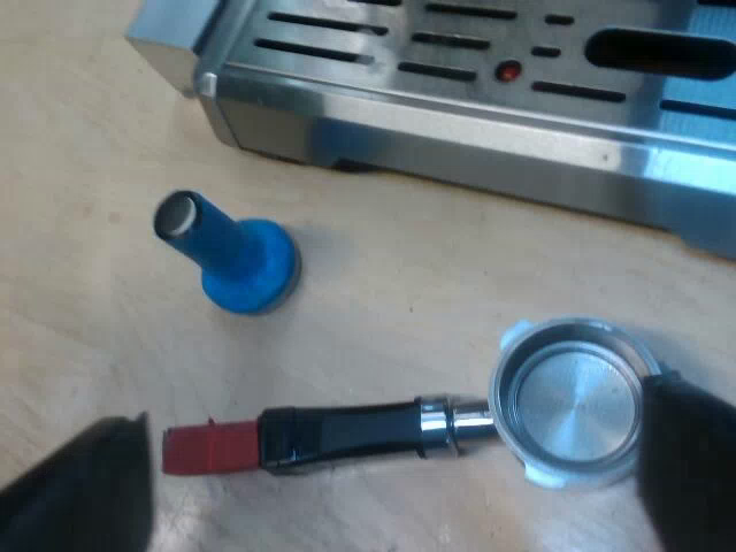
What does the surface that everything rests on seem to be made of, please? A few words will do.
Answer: Light-coloured wood
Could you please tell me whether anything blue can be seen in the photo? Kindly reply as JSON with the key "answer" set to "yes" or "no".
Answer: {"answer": "yes"}
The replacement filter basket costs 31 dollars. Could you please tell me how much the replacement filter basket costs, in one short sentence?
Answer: The replacement filter basket costs 31 dollars.
How far from the camera would you say the blue tamper located at (x=236, y=262) is (millimeters)? No need to be exact.
Answer: 324 mm
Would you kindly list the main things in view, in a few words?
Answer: Tamper, portafilter, metal drip tray, tabletop, dark gripper fingers
